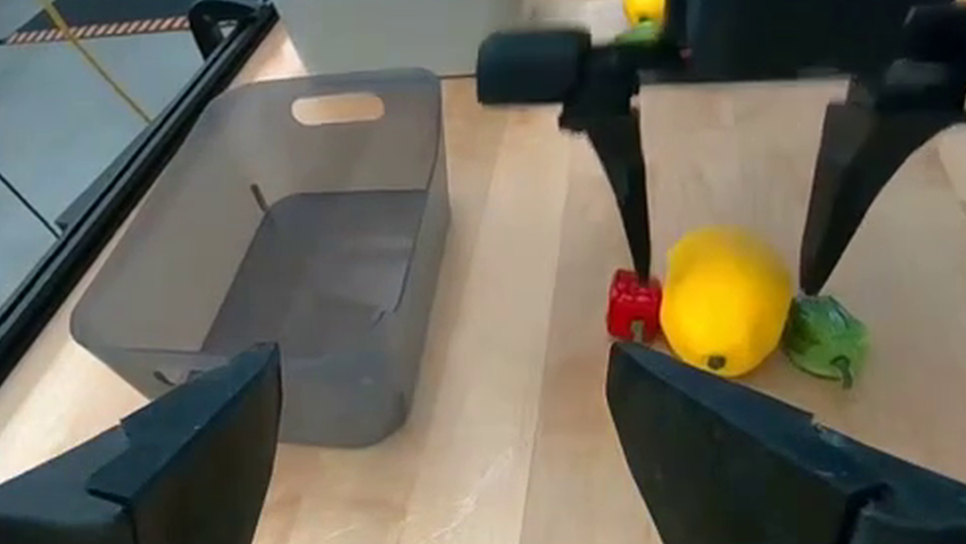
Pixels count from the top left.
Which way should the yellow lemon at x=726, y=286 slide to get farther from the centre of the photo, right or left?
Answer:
right
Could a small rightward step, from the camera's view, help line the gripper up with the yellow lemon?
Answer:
yes
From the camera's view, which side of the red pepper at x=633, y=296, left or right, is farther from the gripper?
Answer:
right
